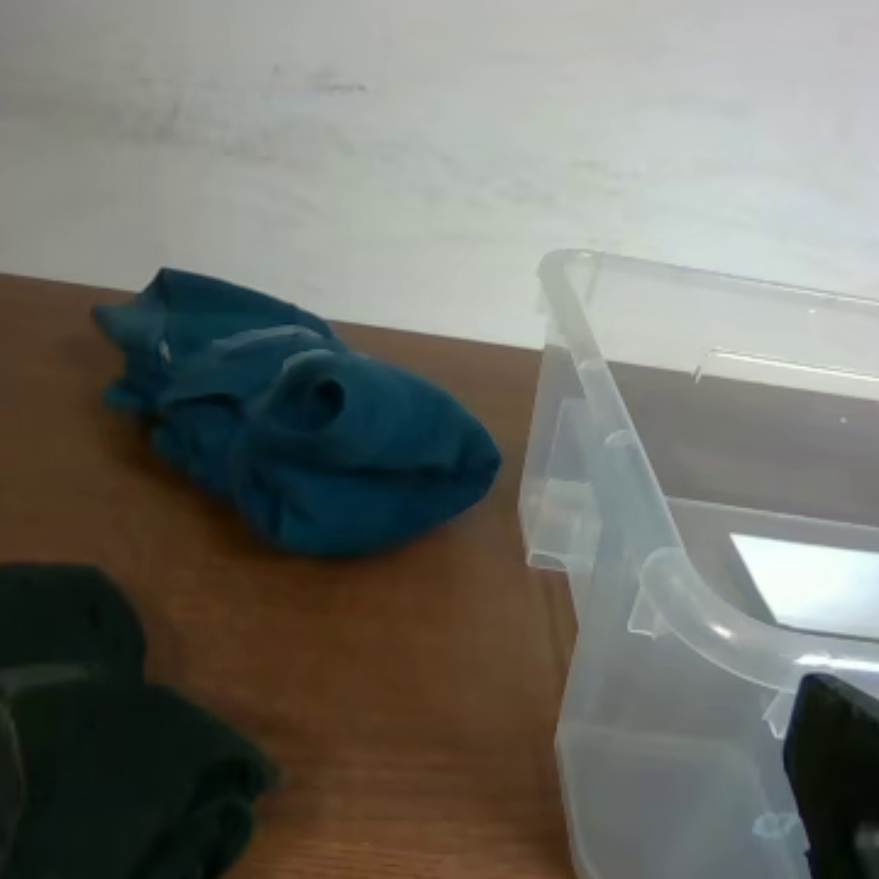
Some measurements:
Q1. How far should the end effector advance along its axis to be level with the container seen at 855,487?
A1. 0.325 meters

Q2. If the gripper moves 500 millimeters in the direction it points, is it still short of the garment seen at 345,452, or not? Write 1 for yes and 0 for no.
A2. 0

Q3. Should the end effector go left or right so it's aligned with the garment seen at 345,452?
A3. Left

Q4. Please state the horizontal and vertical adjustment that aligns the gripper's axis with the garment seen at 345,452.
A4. 0.030 meters left, then 0.091 meters down

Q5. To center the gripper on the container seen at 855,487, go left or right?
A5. Right

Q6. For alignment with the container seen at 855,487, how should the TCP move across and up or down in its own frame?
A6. 0.255 meters right, then 0.151 meters down

